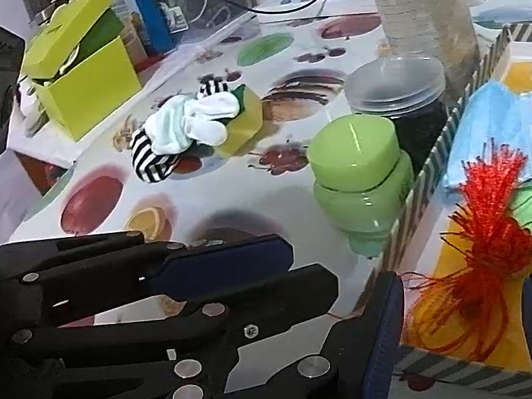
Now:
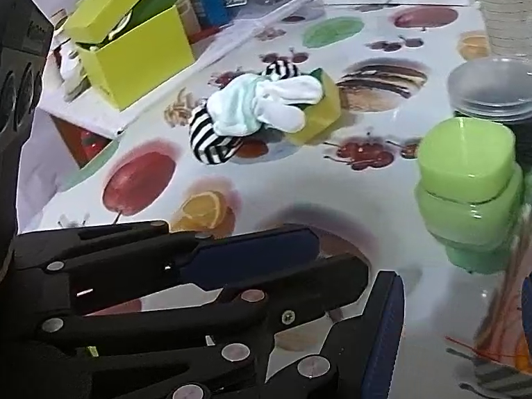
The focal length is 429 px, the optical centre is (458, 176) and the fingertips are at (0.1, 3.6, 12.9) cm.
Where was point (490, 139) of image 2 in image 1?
[371, 131]
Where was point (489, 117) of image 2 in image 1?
[381, 113]
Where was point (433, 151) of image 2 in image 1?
[321, 148]
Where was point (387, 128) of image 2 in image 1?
[305, 134]
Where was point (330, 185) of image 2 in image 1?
[252, 191]
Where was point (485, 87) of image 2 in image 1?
[380, 86]
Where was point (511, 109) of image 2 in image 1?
[402, 102]
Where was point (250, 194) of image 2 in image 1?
[185, 206]
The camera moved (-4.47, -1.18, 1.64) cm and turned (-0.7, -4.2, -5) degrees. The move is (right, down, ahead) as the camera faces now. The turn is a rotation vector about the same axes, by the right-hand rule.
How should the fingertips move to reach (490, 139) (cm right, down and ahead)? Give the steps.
Same point in image 1: (371, 131)
Lens distortion: small
Without the rotation = (371, 131) rotated by (0.7, 4.2, 5) degrees = (408, 120)
Disparity in x = 408 − 490 = -82 px
Pixels from centre = 408 − 458 = -50 px
Depth = (focal length × move right − pixels from centre × move ahead) / disparity = (429 × (-4.47) − (-50) × 1.64) / (-82) = (-1917.63 − (-82)) / (-82) = -1835.63 / (-82) = 22.4 cm
Right of the camera = (x − centre x) × depth / focal length = (490 − 458) × 22.4 / 429 = 1.7 cm
Down from the camera = (y − centre y) × depth / focal length = (139 − 176) × 22.4 / 429 = -1.9 cm
Offset = (right, down, depth) − fingertips = (1.7, -1.9, 22.4) − (0.1, 3.6, 12.9) = (1.6, -5.5, 9.5) cm
Would closing now pinch that exact spot? no
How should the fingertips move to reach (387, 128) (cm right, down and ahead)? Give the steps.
Same point in image 1: (305, 134)
Lens distortion: too large to triangulate
Estimated depth ≈ 34.3 cm
Right of the camera = (x − centre x) × depth / focal length = (387 − 458) × 34.3 / 429 = -5.7 cm
Down from the camera = (y − centre y) × depth / focal length = (128 − 176) × 34.3 / 429 = -3.8 cm
Offset = (right, down, depth) − fingertips = (-5.7, -3.8, 34.3) − (0.1, 3.6, 12.9) = (-5.8, -7.4, 21.4) cm
Would closing now pinch that exact spot? no
